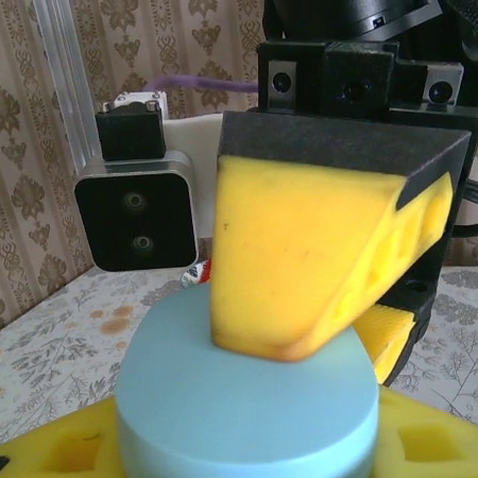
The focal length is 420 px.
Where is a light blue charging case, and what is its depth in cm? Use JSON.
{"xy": [223, 429], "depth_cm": 5.3}
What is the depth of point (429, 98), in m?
0.118
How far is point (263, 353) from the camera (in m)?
0.067
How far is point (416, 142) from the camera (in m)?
0.078
